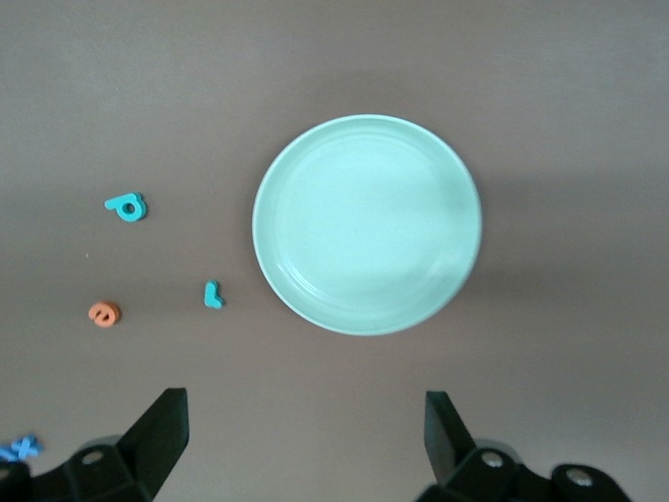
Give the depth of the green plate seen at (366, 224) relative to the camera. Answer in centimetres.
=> 37 centimetres
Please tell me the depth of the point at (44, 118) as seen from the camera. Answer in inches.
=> 14 inches
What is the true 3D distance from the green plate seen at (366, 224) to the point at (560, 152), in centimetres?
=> 18 centimetres
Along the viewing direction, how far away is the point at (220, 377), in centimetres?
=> 43 centimetres
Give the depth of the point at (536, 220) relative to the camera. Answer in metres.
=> 0.37 metres
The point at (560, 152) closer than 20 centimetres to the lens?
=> no
